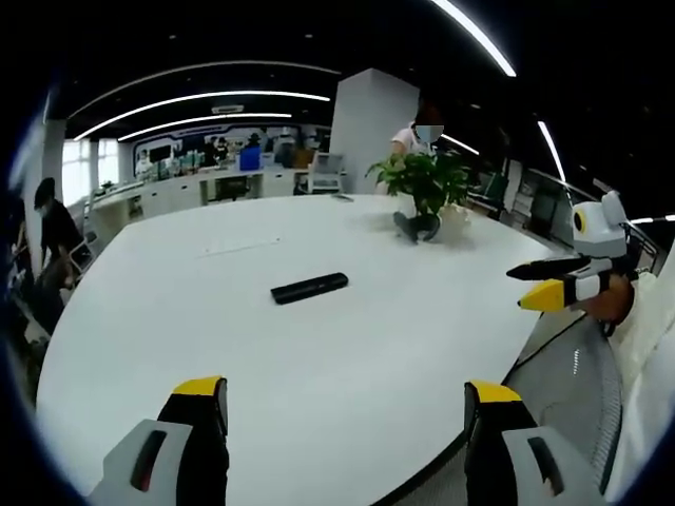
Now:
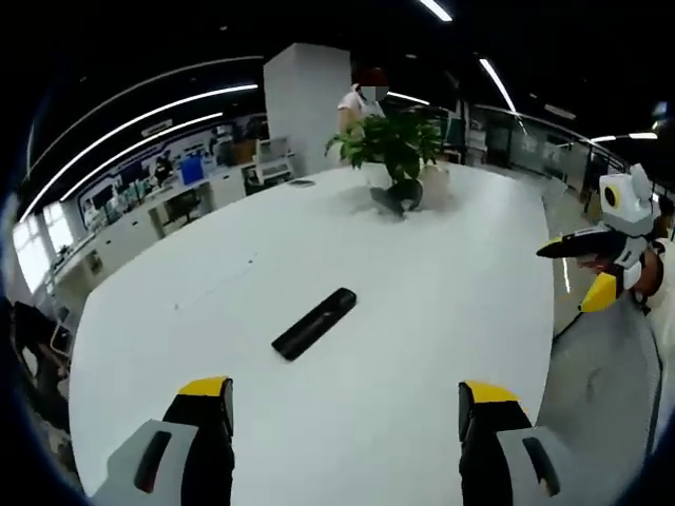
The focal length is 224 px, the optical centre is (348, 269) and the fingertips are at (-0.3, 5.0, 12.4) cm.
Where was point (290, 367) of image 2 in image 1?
[278, 309]
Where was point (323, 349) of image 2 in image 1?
[308, 305]
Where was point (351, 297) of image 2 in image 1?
[344, 281]
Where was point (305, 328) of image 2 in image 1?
[300, 288]
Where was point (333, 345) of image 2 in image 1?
[317, 305]
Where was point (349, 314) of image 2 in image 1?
[339, 290]
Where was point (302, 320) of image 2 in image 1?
[300, 282]
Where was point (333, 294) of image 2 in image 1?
[331, 275]
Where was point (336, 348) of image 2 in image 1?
[319, 308]
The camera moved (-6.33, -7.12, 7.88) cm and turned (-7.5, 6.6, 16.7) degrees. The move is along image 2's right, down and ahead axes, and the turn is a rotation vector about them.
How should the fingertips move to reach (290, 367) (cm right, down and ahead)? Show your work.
In image 1: (278, 309)
Lens distortion: too large to triangulate
Depth by eye ≈ 26.8 cm
Right of the camera ≈ -7.6 cm
Down from the camera ≈ 12.9 cm
Offset = (right, down, depth) − fingertips = (-7.6, 12.9, 26.8) − (-0.3, 5.0, 12.4) = (-7.3, 7.9, 14.4) cm
Is that point where the fingertips would close? no
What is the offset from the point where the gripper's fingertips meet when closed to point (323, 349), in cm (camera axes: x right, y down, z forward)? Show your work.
In image 1: (308, 305)
Lens distortion: small
Without the rotation = (308, 305) rotated by (7.5, -6.6, -16.7) degrees = (290, 290)
Shift in y = 290 − 349 = -59 px
Pixels from centre = 290 − 269 = 21 px
Depth = (focal length × move down − pixels from centre × move ahead) / shift = (224 × (-7.12) − 21 × 7.88) / (-59) = (-1594.88 − 165.48) / (-59) = -1760.36 / (-59) = 29.8 cm
Right of the camera ≈ -3.5 cm
Down from the camera ≈ 11.2 cm
Offset = (right, down, depth) − fingertips = (-3.5, 11.2, 29.8) − (-0.3, 5.0, 12.4) = (-3.2, 6.2, 17.4) cm
Is that point where the fingertips would close? no
